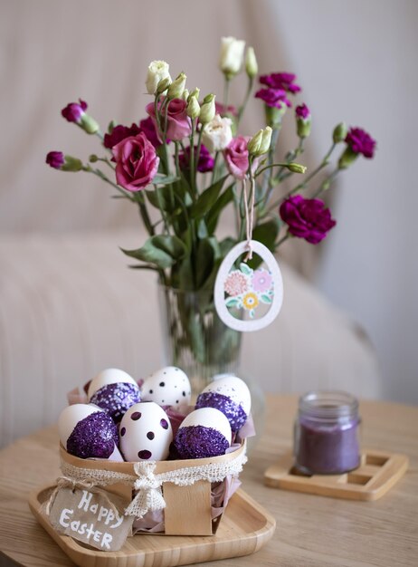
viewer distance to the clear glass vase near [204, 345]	127 centimeters.
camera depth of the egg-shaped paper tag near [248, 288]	117 centimeters.
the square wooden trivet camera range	120 centimeters.
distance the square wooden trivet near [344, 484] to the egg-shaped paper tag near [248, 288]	22 centimeters.
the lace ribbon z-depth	103 centimeters.
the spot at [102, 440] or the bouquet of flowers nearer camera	The spot at [102, 440].
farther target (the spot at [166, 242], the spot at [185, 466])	The spot at [166, 242].
